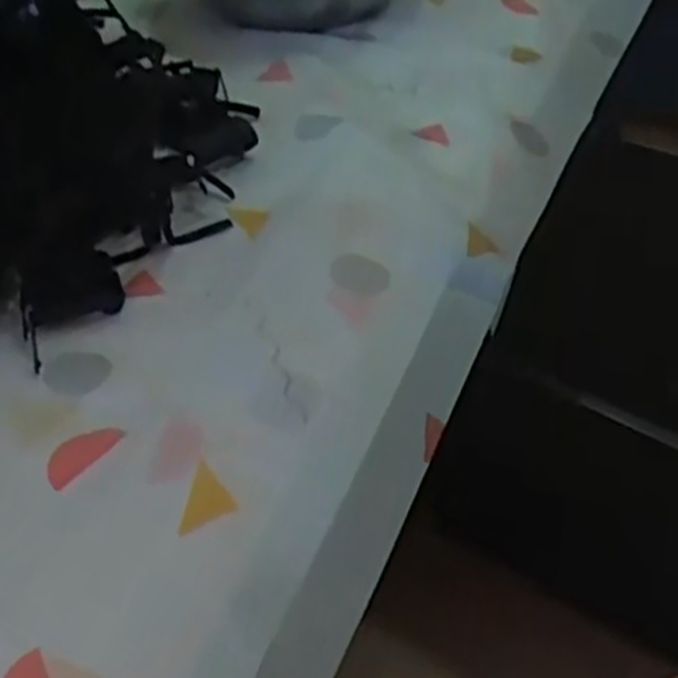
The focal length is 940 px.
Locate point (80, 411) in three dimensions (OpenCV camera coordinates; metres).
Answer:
(-0.119, 0.033, 0.441)

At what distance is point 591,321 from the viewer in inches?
42.75

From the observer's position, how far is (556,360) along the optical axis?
1111mm

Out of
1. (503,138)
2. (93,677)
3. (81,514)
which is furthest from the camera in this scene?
(503,138)

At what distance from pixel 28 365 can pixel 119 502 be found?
97mm

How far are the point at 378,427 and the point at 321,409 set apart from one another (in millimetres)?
27

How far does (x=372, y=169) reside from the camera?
1.784 feet

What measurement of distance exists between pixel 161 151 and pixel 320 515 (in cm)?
28.2

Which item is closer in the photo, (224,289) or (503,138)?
(224,289)

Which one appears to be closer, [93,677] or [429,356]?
[93,677]

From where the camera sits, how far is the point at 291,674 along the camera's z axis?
13.90 inches

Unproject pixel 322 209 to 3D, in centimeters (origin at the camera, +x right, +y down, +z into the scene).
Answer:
(-0.9, -7.3, 52.9)

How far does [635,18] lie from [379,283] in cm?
44.3

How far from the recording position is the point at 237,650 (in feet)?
1.165

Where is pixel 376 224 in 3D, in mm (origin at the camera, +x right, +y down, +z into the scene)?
(21, -63, 514)

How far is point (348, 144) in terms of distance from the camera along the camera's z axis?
0.572 meters

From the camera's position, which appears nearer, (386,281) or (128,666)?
(128,666)

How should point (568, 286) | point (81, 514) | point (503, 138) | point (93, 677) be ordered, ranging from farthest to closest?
point (568, 286)
point (503, 138)
point (81, 514)
point (93, 677)

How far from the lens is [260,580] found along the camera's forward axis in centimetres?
37.5

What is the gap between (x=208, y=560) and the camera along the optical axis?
37.9cm

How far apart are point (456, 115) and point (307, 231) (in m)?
0.154

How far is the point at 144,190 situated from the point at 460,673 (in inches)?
23.26

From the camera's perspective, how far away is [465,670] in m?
0.915
